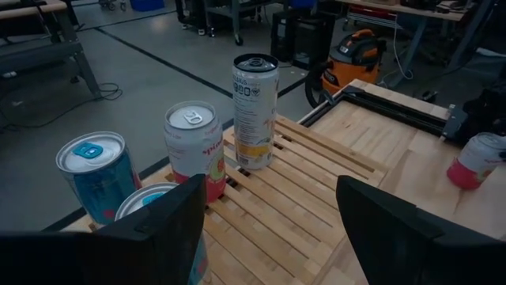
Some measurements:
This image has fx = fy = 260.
Input: Which would a tape measure from the camera show a bigger reading for, the tall white can at (255,72) or the silver-topped can at (146,195)?
Output: the tall white can
Input: A point further along the ray from the tall white can at (255,72) past the blue can at (93,161) lies on which side of the blue can at (93,161), left or right?
Output: left
Input: Taking image rows numbered from the bottom, is the row of the silver-topped can at (146,195) minus the row of the tall white can at (255,72) positive or negative?
Output: negative
Input: Does nudging the blue can at (93,161) on its left side, as the camera sees it, move it closer or farther, relative to the tall white can at (255,72)?
Output: closer
Input: In a depth map coloured red for near and blue for far, would the tall white can at (255,72) be bluer than the silver-topped can at (146,195)?
Output: yes
Input: If detections are sorted by top-left-origin y in ascending order, which comes first, the tall white can at (255,72) or the silver-topped can at (146,195)?
Output: the tall white can
